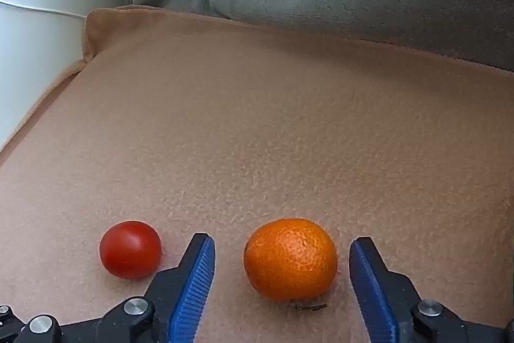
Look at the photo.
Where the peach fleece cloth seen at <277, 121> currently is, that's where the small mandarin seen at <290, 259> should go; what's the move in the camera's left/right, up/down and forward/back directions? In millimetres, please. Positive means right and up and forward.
-5, +58, +81
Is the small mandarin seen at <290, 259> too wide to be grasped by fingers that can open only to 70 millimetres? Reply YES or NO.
NO
